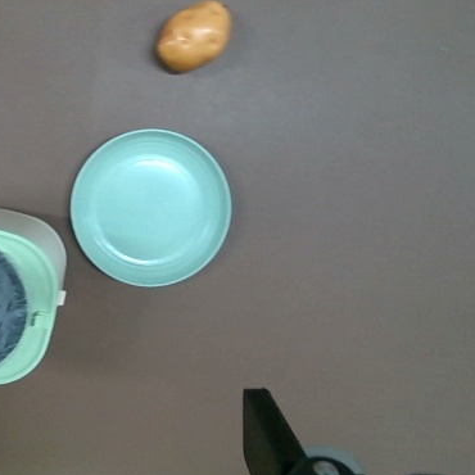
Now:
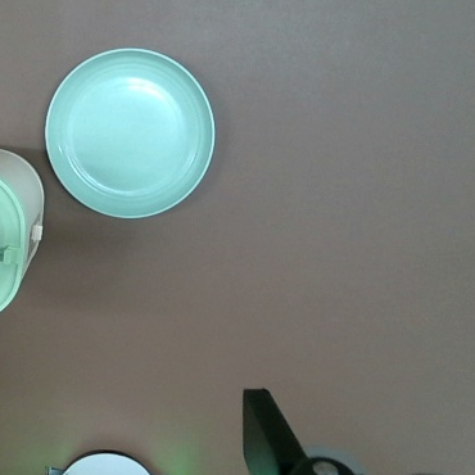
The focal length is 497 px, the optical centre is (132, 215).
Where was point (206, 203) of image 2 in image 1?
[217, 275]
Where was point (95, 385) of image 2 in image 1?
[100, 453]
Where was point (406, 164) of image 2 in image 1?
[403, 246]
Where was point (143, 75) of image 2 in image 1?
[165, 153]
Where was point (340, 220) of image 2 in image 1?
[343, 295]
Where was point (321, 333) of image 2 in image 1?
[323, 405]
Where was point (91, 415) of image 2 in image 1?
out of view
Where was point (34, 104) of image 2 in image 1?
[61, 174]
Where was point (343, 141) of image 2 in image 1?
[346, 223]
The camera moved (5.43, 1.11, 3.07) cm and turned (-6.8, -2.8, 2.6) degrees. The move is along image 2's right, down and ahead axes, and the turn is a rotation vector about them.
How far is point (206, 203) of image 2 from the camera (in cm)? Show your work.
Same point in image 1: (217, 275)
Lens distortion: small
Corrected for the turn = (217, 275) rotated by (6.8, 2.8, -2.6) degrees = (243, 212)
Parallax in x = 243 - 206 = 37 px
Pixels from centre = 243 - 132 = 111 px
Depth = (focal length * move right - pixels from centre * move ahead) / parallax = (497 * 5.43 - 111 * 3.07) / 37 = (2698.71 - 340.77) / 37 = 2357.94 / 37 = 63.7 cm
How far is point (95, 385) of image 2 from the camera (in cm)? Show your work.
Same point in image 1: (100, 453)
Lens distortion: small
Corrected for the turn = (100, 453) rotated by (6.8, 2.8, -2.6) degrees = (134, 384)
Parallax in x = 134 - 95 = 39 px
Pixels from centre = 134 - 132 = 2 px
Depth = (focal length * move right - pixels from centre * move ahead) / parallax = (497 * 5.43 - 2 * 3.07) / 39 = (2698.71 - 6.14) / 39 = 2692.57 / 39 = 69.0 cm
